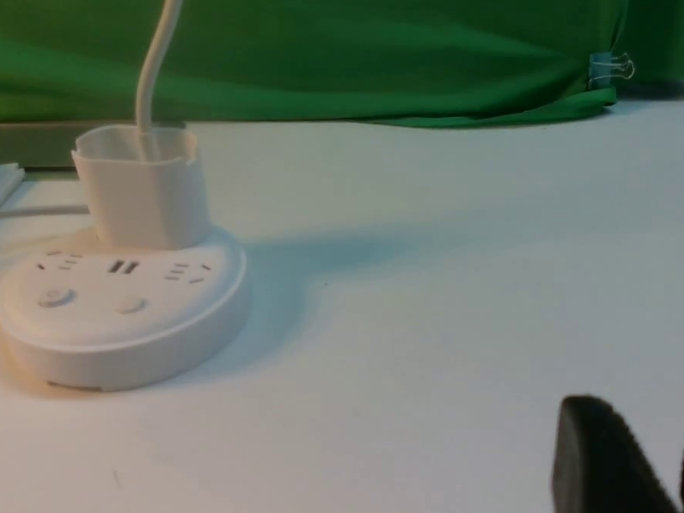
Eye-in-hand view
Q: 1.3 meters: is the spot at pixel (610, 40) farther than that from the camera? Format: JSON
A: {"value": false}
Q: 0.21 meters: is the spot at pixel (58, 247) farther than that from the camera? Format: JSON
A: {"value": true}
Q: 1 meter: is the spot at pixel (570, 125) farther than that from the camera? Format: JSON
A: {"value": false}
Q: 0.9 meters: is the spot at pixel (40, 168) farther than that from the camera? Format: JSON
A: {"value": false}
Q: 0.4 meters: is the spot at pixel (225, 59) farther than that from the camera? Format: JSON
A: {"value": true}
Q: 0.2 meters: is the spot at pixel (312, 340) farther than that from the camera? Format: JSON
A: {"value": true}
